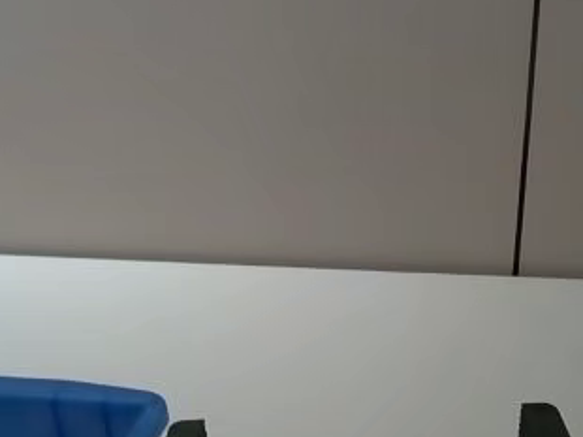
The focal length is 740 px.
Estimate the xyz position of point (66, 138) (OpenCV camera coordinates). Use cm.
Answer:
(-17.7, -6.3, 60.0)

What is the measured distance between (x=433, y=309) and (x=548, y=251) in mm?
109

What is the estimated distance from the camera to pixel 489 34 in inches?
19.80

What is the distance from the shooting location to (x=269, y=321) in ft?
1.704

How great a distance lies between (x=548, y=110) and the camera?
513 millimetres

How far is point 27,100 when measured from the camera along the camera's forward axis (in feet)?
1.948

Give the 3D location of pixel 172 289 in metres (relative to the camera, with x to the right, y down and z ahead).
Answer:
(-0.090, 0.054, 0.572)

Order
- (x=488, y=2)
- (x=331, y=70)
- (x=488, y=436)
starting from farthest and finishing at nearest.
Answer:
(x=331, y=70)
(x=488, y=2)
(x=488, y=436)

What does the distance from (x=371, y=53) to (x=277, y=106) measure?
0.080m

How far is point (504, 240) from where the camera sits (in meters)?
0.558

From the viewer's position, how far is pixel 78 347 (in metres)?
0.502

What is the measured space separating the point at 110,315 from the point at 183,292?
0.185 ft

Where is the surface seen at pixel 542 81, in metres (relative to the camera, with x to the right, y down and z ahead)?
(0.175, -0.095, 0.507)

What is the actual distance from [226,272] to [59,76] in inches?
7.74

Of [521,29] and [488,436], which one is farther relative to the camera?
[521,29]

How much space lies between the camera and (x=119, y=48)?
563 mm

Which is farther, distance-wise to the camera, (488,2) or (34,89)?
(34,89)

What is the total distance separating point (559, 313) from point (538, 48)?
0.603 feet

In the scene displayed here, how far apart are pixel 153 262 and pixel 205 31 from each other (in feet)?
0.634

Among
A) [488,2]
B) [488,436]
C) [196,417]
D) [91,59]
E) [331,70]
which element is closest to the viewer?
[488,436]

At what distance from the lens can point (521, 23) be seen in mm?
495

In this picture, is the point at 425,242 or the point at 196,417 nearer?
the point at 196,417

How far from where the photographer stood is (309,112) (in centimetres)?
55.2
